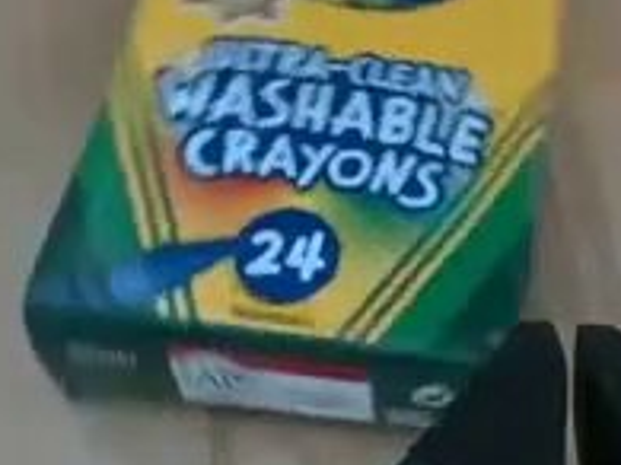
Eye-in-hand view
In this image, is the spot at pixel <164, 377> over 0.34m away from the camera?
No.
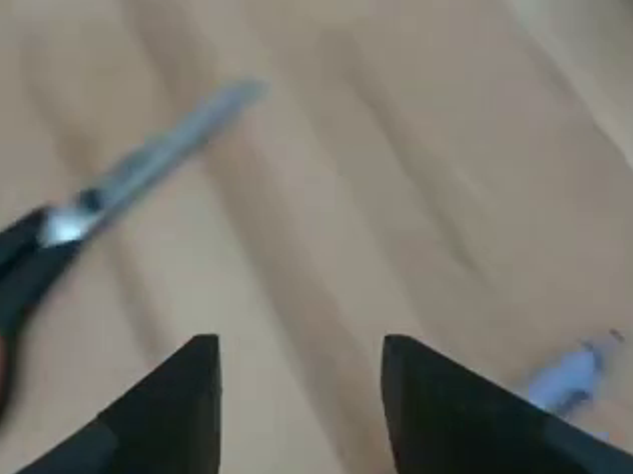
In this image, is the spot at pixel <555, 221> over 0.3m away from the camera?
No.
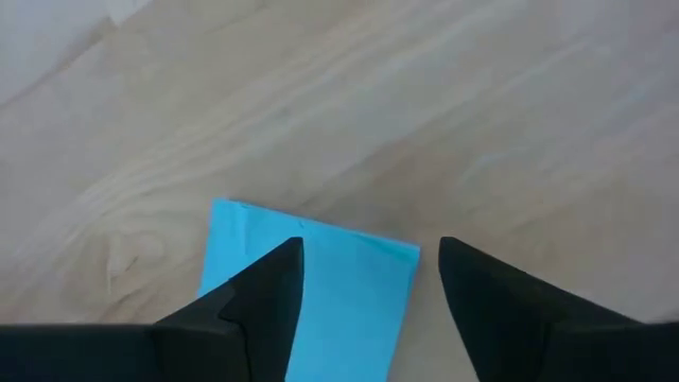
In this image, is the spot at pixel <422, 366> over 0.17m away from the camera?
No.
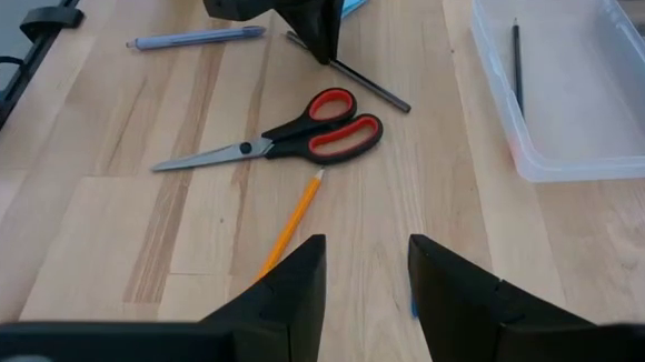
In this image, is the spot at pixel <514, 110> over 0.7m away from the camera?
No.
